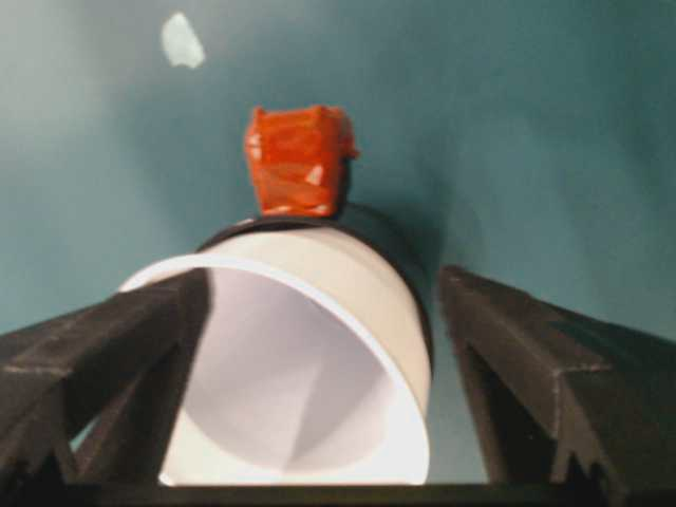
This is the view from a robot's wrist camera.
depth at point (533, 58) ... 208 millimeters
spatial distance the paper cup located at (306, 360) to point (30, 85) ... 138 millimeters
camera distance difference point (7, 301) vs the paper cup located at (306, 360) ... 51 millimeters
viewer distance to point (24, 53) ... 225 millimeters
